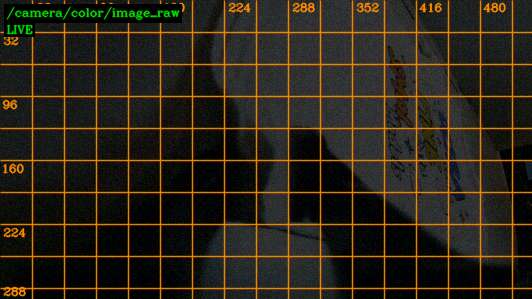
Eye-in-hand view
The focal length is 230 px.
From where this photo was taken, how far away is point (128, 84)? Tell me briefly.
Roughly 0.104 metres from the viewpoint.

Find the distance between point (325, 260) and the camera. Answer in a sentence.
It's 0.153 metres away.

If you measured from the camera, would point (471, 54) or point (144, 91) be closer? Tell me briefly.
Should be point (144, 91).

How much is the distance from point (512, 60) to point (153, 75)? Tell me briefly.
Best guess: 0.764 metres.

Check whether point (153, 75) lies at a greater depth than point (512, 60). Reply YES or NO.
NO.

